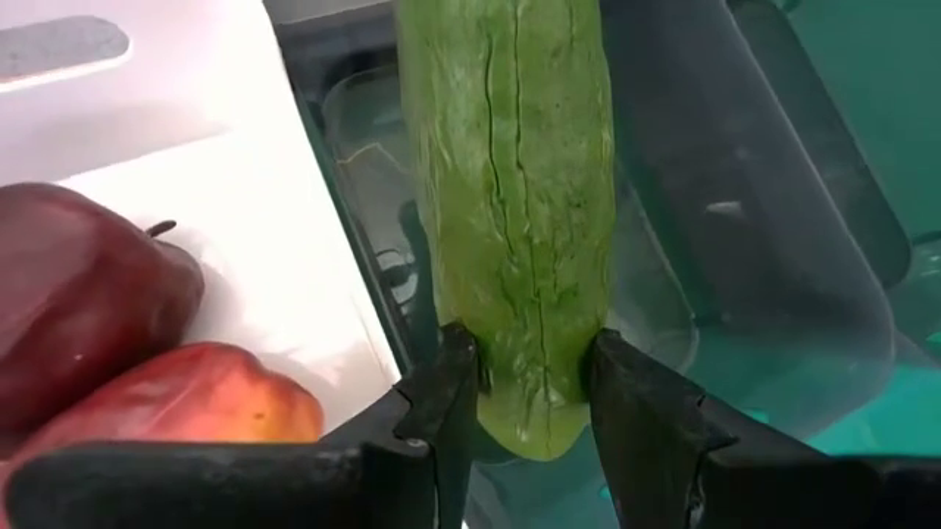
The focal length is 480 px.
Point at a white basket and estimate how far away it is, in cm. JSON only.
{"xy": [221, 191], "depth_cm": 18.6}
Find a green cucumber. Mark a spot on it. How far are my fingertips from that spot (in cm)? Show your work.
Where the fingertips would meet: at (518, 353), depth ≈ 11.0 cm
Green cucumber: at (515, 191), depth ≈ 9.0 cm
Forward = object depth − fingertip depth = 9.0 − 11.0 = -2.0 cm
Right of the fingertips ≈ -0.2 cm
Down from the fingertips ≈ -3.4 cm
Total distance = √(forward² + right² + down²) = √((-2.0)² + (-0.2)² + (-3.4)²) = 3.9 cm
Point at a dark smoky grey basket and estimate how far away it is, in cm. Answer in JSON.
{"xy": [765, 250], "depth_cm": 17.7}
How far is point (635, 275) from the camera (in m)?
0.222
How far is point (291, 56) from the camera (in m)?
0.190
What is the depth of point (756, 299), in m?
0.186
